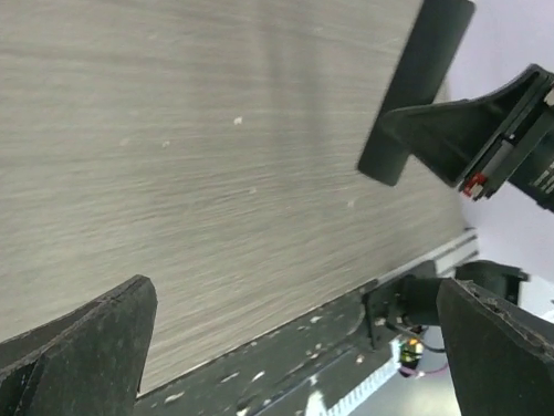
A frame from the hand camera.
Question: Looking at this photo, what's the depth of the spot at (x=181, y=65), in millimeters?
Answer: It's 380 millimeters away.

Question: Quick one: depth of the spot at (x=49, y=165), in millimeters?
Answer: It's about 300 millimeters away.

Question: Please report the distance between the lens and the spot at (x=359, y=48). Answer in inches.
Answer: 23.1 inches.

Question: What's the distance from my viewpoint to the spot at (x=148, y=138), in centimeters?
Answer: Approximately 35.4 centimeters.

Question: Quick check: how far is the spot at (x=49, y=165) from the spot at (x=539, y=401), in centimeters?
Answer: They're about 29.2 centimeters apart.

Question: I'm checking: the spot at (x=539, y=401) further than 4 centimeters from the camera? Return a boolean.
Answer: True

